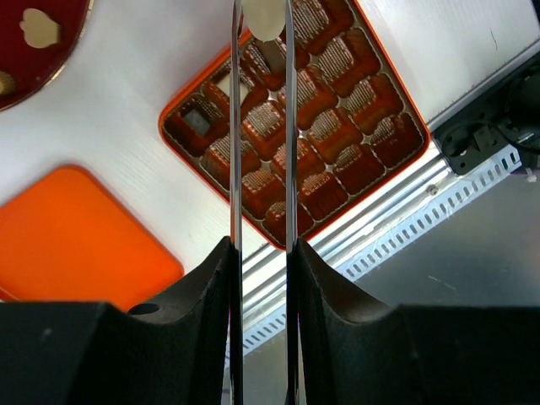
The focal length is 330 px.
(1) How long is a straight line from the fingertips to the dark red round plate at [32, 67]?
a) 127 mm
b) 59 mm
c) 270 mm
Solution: c
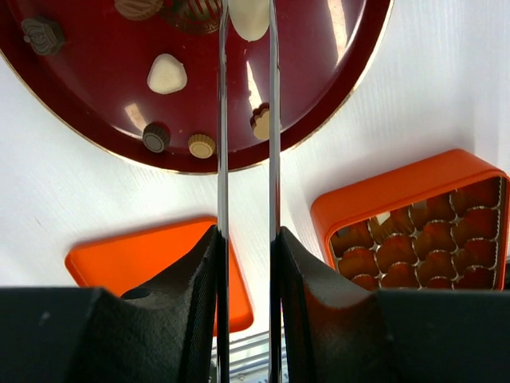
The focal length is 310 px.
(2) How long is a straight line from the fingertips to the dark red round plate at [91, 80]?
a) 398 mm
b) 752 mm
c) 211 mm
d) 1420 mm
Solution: c
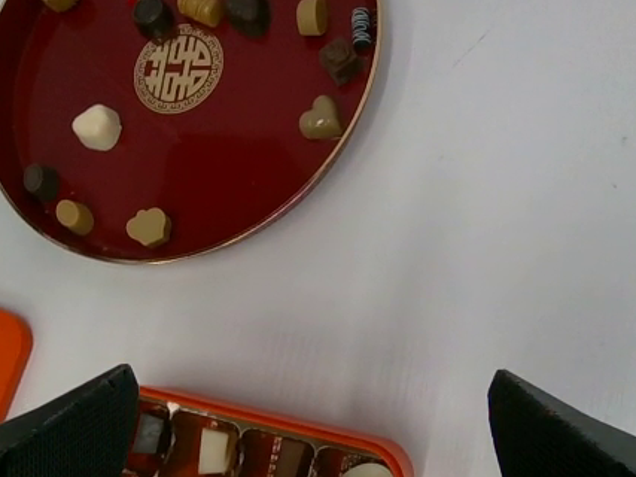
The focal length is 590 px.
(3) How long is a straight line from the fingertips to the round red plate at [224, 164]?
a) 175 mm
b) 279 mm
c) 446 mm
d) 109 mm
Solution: b
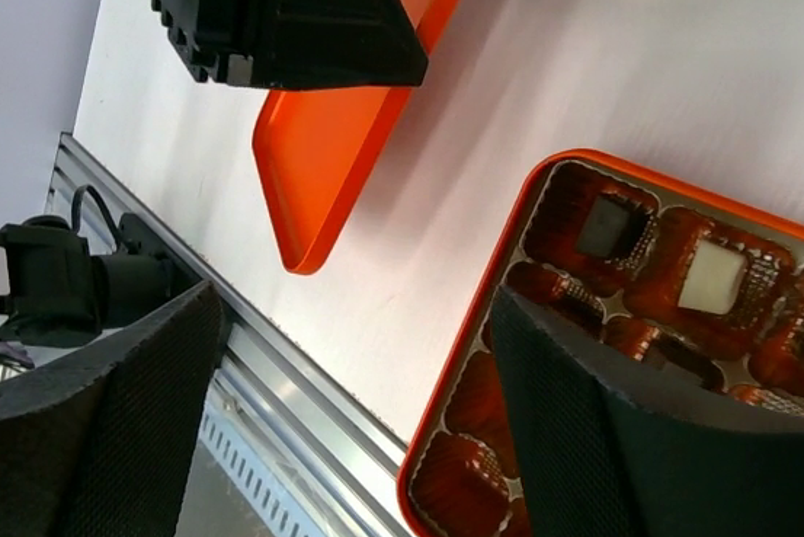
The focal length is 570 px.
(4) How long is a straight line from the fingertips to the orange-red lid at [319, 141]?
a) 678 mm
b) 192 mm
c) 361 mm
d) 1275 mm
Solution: b
